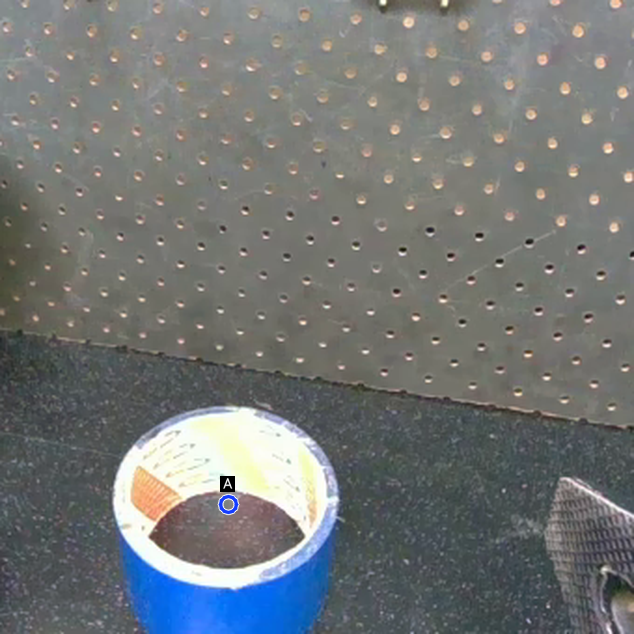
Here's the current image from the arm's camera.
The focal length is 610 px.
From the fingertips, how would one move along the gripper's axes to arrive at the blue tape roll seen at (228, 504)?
left 2.1 centimeters, down 15.1 centimeters and forward 14.0 centimeters
